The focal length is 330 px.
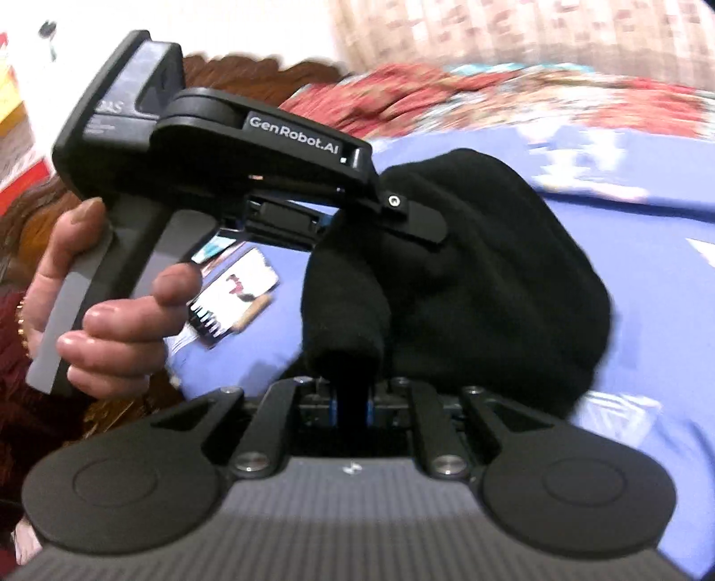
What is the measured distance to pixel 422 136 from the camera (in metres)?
0.671

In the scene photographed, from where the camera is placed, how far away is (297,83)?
1110mm

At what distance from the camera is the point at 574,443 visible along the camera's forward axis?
5.5 cm

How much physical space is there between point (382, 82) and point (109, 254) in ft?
3.208

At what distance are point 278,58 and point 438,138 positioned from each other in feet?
2.917

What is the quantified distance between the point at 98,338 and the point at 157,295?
37 mm

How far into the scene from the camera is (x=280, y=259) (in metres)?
0.533

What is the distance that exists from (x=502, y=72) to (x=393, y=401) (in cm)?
111.9

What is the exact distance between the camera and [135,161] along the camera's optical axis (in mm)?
111

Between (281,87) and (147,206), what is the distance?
3.864ft

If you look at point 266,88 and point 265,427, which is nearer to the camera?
point 265,427

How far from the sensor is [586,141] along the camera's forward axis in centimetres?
40.9

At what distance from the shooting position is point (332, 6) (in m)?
1.139

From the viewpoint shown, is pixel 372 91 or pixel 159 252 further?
pixel 372 91

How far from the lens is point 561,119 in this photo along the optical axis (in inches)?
17.75

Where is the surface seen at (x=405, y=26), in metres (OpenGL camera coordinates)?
(0.224, 1.122, -1.074)

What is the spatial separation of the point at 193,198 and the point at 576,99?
0.670 m

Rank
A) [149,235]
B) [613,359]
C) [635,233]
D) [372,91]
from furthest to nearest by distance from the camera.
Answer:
1. [372,91]
2. [635,233]
3. [613,359]
4. [149,235]

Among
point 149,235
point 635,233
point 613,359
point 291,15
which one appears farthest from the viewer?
point 291,15

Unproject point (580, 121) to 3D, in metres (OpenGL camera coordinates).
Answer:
(0.397, 0.294, -0.424)

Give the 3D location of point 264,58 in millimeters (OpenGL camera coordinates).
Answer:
(-325, 856, -981)

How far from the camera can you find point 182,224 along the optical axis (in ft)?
0.463
